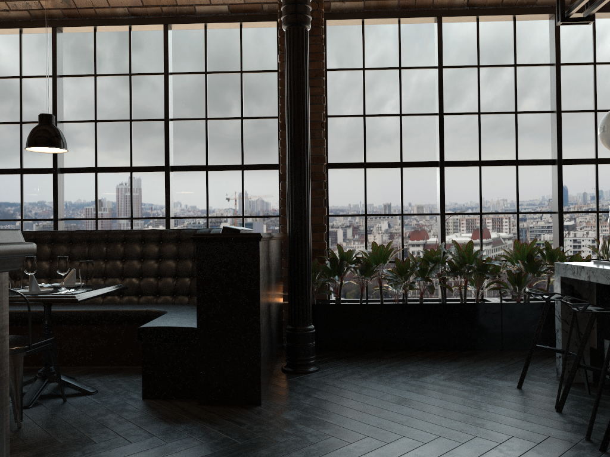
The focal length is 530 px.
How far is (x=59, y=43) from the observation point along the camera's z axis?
5.80 meters

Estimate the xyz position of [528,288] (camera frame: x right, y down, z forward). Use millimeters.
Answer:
(1602, 434, 3794)

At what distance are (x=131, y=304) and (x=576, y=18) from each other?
4570 mm

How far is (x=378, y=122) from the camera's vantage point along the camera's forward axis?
5.69m

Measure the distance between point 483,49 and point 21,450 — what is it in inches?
214

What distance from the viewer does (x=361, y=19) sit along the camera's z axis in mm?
5634

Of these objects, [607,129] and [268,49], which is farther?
[268,49]

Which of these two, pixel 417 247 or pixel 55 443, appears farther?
pixel 417 247

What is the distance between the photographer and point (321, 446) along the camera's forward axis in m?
2.83

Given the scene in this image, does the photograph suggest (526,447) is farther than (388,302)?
No

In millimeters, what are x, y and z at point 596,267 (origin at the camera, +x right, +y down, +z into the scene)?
(1899, 255, 3448)

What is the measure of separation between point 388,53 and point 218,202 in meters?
2.44

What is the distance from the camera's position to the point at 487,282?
222 inches

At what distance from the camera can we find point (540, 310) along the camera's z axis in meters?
5.04

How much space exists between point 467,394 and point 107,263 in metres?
3.49

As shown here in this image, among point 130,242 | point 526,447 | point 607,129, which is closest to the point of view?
point 526,447

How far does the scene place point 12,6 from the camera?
562 cm

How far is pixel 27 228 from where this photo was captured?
581 centimetres

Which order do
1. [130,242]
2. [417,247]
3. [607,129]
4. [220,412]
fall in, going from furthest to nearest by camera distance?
1. [417,247]
2. [130,242]
3. [607,129]
4. [220,412]

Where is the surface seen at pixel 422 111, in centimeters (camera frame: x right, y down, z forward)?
(126, -126, 568)

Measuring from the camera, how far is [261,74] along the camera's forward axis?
574 cm

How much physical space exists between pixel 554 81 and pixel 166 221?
14.4 feet

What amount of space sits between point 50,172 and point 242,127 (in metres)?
2.17
